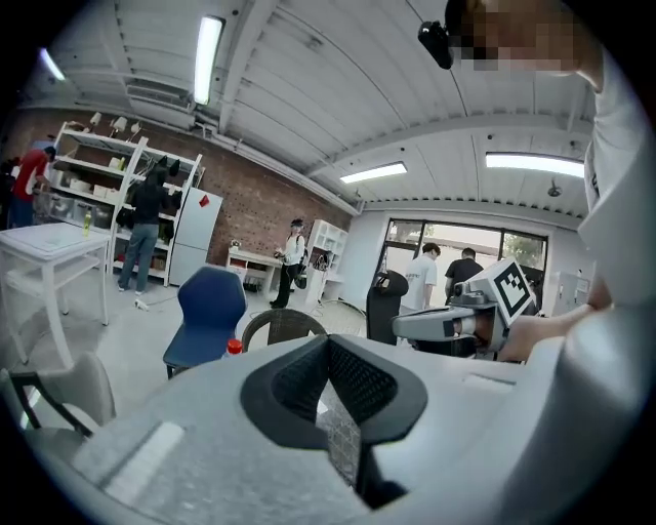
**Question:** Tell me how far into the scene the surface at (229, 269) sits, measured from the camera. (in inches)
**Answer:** around 91.5in

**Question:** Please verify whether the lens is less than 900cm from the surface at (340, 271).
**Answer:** yes

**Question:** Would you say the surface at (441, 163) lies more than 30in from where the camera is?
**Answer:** yes

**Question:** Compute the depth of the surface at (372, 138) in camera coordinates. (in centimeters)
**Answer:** around 191.6cm

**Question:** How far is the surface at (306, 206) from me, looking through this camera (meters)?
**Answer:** around 3.743m

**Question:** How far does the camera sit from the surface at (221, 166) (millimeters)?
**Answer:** around 2390mm

